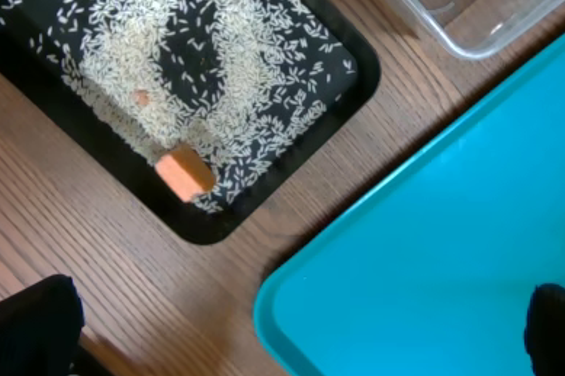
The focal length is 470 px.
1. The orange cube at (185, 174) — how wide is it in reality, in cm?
approx. 3.7 cm
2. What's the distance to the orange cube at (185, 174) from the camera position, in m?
approx. 0.322 m
